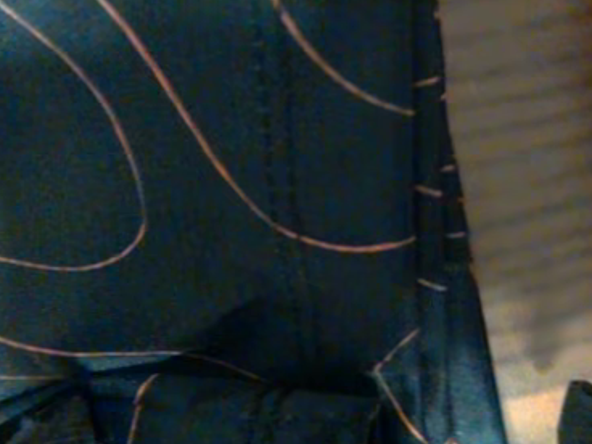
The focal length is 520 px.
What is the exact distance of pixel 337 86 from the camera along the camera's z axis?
82 millimetres

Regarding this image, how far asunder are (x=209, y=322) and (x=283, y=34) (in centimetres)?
5.0

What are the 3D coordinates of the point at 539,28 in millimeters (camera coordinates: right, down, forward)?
(40, -31, 83)

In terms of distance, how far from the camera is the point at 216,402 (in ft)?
0.302

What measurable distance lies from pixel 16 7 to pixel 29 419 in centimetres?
6.1

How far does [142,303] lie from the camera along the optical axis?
91 millimetres

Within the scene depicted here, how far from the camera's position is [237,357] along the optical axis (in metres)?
0.095

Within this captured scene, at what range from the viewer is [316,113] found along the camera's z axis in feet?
0.274

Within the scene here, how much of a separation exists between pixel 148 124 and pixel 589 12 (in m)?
0.073

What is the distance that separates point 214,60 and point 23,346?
0.060m

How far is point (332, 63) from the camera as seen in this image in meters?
0.081

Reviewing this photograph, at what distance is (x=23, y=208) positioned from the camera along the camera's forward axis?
87 millimetres

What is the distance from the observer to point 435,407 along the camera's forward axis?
98 mm

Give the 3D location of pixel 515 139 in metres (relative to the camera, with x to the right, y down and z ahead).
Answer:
(0.038, -0.014, 0.088)

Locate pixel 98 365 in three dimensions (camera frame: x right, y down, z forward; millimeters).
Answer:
(-35, 26, 95)

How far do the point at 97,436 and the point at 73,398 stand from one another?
0.48 inches

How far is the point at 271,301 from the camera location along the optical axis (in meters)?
0.092

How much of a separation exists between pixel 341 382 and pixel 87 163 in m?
0.058
